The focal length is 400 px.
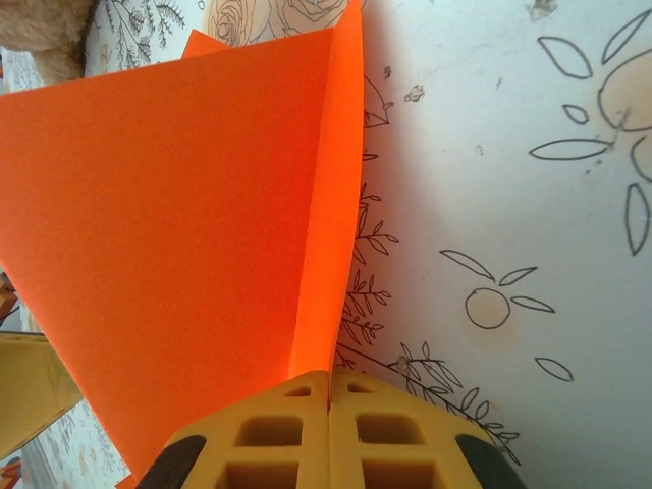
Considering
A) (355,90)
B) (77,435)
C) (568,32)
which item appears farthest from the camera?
(77,435)

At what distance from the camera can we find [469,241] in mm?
77

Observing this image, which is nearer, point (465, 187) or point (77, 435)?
point (465, 187)

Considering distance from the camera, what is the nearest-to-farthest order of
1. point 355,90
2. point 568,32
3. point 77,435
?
point 568,32
point 355,90
point 77,435

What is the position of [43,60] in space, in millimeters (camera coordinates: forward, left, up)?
(219, 156, 101)

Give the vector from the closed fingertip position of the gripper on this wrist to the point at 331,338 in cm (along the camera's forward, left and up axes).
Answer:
(0.0, 0.0, 1.2)

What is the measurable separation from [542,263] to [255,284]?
2.62 inches

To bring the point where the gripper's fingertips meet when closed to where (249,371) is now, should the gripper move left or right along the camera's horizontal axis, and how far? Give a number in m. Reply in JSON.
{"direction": "left", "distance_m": 0.022}

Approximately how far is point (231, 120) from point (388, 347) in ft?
0.215

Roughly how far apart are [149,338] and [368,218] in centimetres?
6.3

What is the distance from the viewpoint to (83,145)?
0.092 meters

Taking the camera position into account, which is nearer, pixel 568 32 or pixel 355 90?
pixel 568 32

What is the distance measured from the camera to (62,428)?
14.06 inches

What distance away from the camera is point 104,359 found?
10.1cm

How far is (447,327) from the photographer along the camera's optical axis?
0.082 meters

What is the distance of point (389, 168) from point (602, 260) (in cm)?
4.4

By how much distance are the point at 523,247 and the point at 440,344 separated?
0.027 meters

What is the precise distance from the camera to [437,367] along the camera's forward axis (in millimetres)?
84

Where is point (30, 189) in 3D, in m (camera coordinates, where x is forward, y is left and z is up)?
(0.091, 0.068, 0.012)

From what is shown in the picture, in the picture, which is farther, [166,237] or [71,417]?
[71,417]

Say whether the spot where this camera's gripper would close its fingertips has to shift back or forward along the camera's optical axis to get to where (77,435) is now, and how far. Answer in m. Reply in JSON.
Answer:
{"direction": "forward", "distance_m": 0.225}

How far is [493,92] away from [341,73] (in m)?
0.036

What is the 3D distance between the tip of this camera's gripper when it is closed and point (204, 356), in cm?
3.5

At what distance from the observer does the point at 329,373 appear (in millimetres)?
87

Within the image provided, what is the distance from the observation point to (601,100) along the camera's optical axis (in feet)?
0.199

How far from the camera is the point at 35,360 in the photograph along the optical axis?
0.567 feet

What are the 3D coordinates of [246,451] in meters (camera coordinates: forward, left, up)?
(0.060, 0.012, -0.031)
